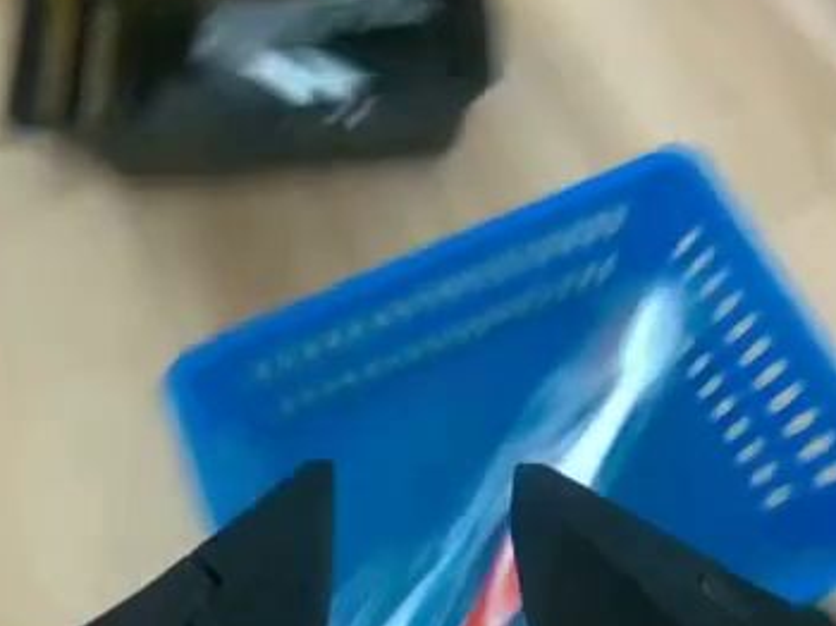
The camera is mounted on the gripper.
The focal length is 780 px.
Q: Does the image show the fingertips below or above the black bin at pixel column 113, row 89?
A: below
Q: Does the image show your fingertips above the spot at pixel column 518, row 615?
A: yes
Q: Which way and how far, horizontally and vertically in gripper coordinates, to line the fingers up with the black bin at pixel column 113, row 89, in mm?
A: 106 millimeters to the left, then 48 millimeters up
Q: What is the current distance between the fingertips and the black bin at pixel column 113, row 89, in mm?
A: 246 millimeters
